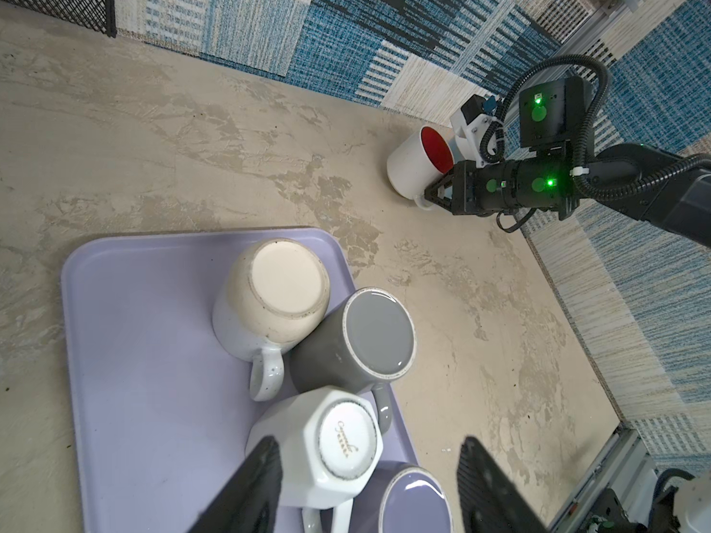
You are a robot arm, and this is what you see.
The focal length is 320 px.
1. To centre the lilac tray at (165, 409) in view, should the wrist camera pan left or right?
left
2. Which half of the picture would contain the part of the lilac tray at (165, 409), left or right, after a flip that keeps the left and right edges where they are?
left
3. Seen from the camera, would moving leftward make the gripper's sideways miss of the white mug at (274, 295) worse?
no
